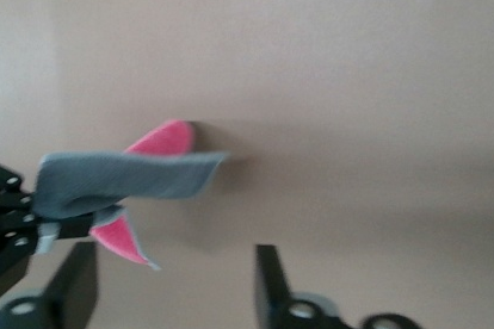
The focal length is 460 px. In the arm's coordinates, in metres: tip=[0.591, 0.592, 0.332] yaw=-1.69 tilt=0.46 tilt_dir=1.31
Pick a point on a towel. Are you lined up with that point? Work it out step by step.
Towel: at (135, 181)
Where the gripper would land: (341, 141)
Error right in the picture ~ -0.093 m
Error up in the picture ~ -0.001 m
Picture right, in the arm's axes = (cos(yaw), sin(yaw)) = (cos(-1.69), sin(-1.69)) = (-0.119, -0.993)
Picture up, in the arm's axes = (-sin(yaw), cos(yaw)) = (0.993, -0.119)
Move = error right * picture right + error up * picture up = -0.093 * (-0.119, -0.993) + (-0.001) * (0.993, -0.119) = (0.010, 0.092) m
Target = tip + move = (0.591, 0.592) + (0.010, 0.092) = (0.601, 0.684) m
Distance to move = sqrt(0.010**2 + 0.092**2) = 0.093 m
Lined up (within 0.02 m)? 0.093 >= 0.02, so no
